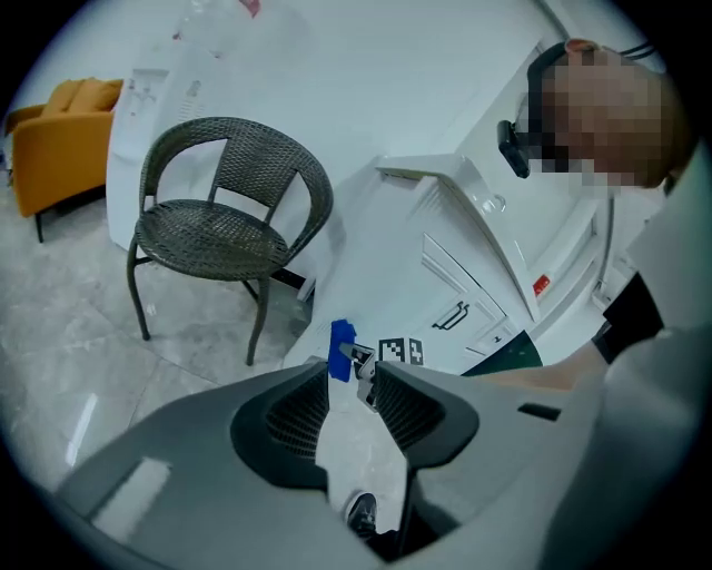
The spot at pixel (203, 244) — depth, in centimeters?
~29.2 cm

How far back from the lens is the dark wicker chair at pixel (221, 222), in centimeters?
~41.2 cm

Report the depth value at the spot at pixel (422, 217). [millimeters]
~287 mm

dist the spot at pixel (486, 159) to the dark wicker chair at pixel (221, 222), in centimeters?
~134.5 cm

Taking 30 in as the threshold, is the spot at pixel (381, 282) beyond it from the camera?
no

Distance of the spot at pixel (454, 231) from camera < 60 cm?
yes

